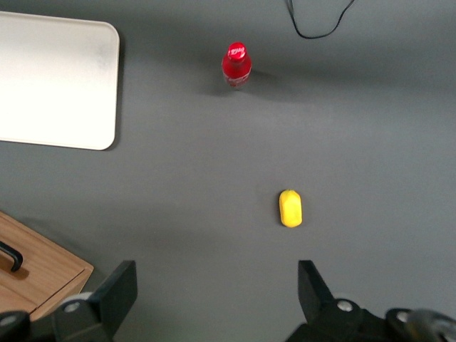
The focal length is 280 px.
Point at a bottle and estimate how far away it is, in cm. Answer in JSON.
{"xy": [236, 63], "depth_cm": 41.9}
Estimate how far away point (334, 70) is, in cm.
58.4
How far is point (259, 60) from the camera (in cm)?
58.3
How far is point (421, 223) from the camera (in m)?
0.623
